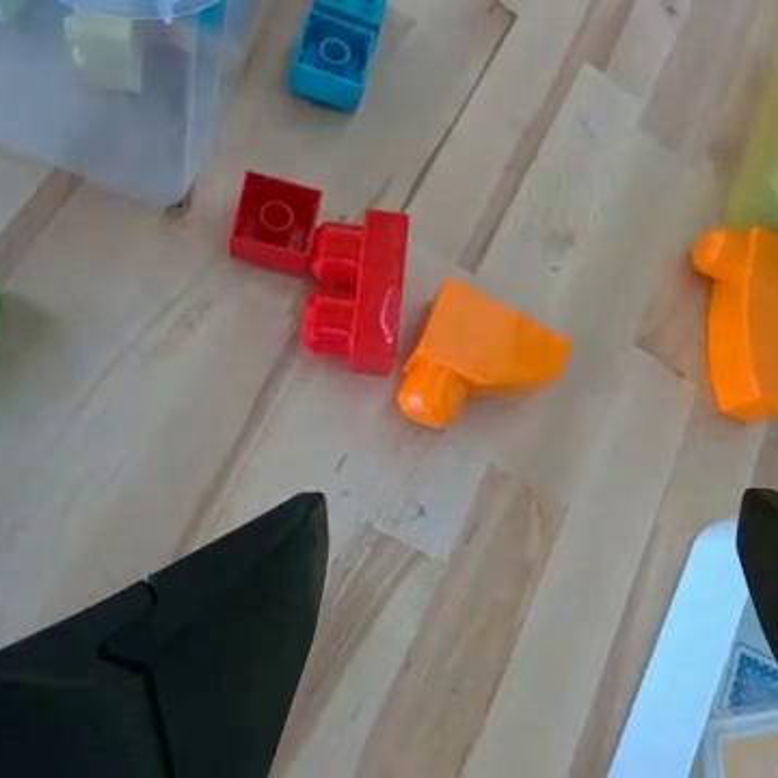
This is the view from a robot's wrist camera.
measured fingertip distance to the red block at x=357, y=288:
19 centimetres
